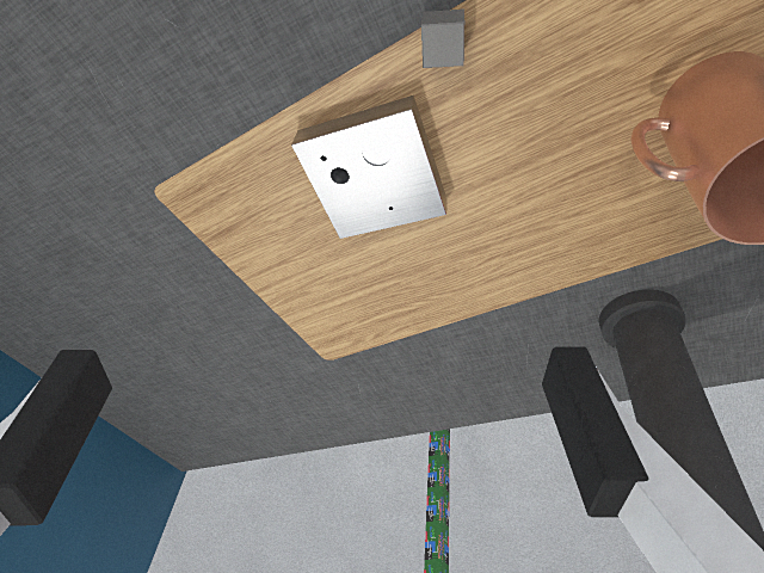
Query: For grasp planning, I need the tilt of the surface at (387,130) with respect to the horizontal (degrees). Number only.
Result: 0
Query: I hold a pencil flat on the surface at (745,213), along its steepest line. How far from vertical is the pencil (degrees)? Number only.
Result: 1
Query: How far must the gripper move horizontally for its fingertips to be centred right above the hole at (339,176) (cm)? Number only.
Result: 17.7
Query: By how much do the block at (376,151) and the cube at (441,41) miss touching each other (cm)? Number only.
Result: 3.6
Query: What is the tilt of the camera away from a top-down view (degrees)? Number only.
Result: 45
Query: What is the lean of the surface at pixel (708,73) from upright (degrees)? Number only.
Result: 3
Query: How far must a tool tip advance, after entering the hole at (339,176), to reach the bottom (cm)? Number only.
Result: 2.4
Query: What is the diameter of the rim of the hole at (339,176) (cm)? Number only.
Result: 1.9
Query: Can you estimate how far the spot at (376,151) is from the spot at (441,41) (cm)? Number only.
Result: 11.1
